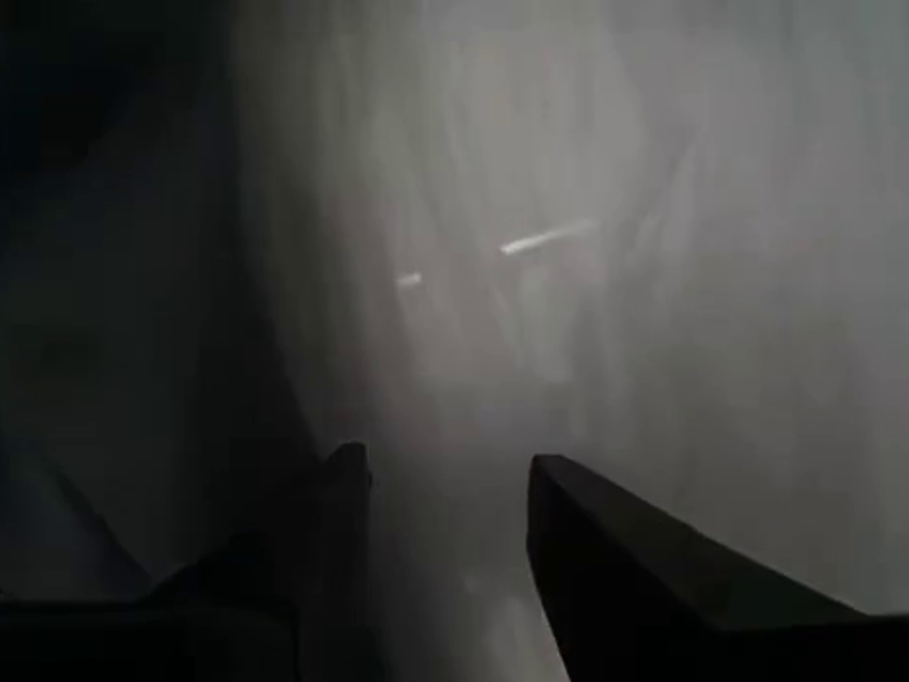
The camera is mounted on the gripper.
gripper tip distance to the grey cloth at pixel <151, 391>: 6.2 centimetres.
